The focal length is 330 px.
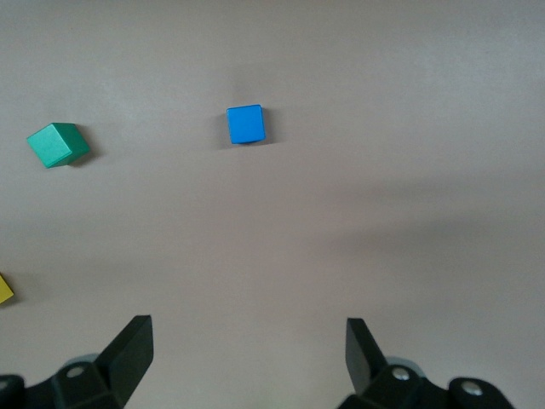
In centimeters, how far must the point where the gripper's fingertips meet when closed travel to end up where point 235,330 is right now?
46.6

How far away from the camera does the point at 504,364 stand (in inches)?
24.16

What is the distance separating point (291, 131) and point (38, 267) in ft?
1.620

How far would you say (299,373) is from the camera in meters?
0.617

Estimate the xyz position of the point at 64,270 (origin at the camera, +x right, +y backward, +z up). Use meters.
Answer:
(-0.366, -0.568, -0.112)

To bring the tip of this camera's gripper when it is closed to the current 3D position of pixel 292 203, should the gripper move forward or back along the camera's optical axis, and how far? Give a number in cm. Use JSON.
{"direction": "forward", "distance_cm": 38.0}

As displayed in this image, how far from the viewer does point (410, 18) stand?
481mm

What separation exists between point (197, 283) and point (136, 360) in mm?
456

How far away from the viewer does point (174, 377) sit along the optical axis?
2.028ft

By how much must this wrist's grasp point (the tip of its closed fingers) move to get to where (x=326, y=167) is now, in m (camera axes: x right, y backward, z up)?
(0.094, -0.367, 0.122)

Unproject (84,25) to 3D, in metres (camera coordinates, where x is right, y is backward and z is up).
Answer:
(-0.281, -0.483, 0.268)

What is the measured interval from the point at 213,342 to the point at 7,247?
391 mm

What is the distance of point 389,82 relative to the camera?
0.501m

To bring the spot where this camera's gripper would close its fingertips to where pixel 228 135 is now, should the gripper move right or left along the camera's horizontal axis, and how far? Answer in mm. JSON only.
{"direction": "left", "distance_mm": 62}

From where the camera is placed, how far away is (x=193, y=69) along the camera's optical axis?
1.631 ft

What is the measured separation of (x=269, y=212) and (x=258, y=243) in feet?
0.186

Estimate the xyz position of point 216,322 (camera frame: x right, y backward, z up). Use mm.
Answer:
(-104, -592, -210)

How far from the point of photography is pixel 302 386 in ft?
2.047

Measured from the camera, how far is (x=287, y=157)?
52.7 centimetres

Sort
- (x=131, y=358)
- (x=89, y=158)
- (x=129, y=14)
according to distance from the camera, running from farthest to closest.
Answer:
(x=89, y=158)
(x=129, y=14)
(x=131, y=358)

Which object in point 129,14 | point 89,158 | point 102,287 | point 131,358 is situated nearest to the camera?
point 131,358

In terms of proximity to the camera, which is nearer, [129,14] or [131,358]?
[131,358]

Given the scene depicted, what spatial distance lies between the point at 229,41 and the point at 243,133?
14.5cm

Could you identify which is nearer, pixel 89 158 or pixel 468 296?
pixel 89 158

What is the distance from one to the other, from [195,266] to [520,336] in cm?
60.6

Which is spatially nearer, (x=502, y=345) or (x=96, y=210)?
(x=96, y=210)

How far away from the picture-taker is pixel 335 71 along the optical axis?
1.633 feet
